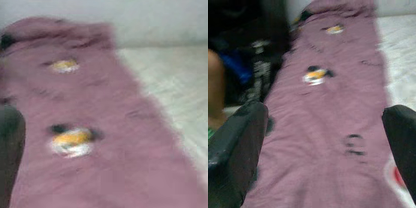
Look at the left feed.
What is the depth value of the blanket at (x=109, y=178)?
625 millimeters from the camera.
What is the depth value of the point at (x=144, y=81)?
1120 millimeters from the camera.
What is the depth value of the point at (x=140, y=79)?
1126 millimeters from the camera.
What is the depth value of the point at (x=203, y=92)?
1057 millimeters from the camera.
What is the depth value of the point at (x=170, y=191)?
587 millimeters from the camera.
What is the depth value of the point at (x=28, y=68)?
1086 millimeters from the camera.
